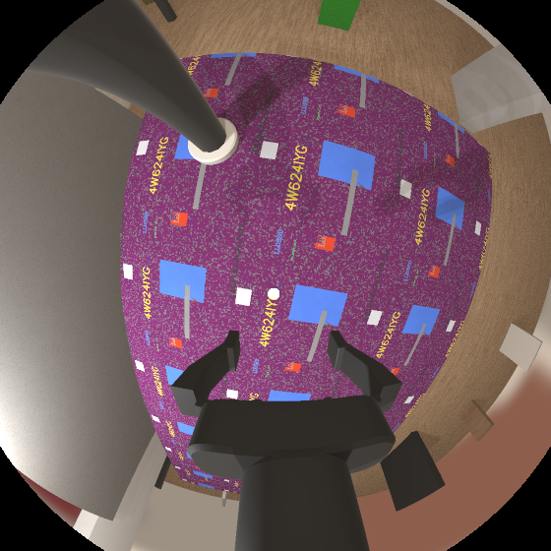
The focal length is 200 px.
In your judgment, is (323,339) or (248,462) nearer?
(248,462)

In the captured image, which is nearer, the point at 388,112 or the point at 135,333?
the point at 388,112

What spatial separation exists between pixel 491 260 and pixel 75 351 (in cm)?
249.7

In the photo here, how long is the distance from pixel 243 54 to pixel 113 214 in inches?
27.59

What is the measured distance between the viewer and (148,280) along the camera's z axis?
1.180 feet

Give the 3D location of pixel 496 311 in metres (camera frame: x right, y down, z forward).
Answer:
(2.055, 0.334, 1.034)

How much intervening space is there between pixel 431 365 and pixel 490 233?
1.40m

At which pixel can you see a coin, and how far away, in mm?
(274, 293), 359 mm

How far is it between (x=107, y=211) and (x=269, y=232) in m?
0.67

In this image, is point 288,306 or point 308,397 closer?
point 288,306

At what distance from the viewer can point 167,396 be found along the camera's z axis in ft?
1.46

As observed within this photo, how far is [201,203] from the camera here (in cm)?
32.2

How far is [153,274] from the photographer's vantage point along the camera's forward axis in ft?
1.17

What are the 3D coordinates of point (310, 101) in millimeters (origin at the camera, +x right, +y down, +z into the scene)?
(64, -319, 270)

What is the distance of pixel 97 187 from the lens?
0.46m

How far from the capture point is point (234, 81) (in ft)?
0.84

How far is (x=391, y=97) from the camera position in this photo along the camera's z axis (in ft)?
0.83

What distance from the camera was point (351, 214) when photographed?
1.060ft
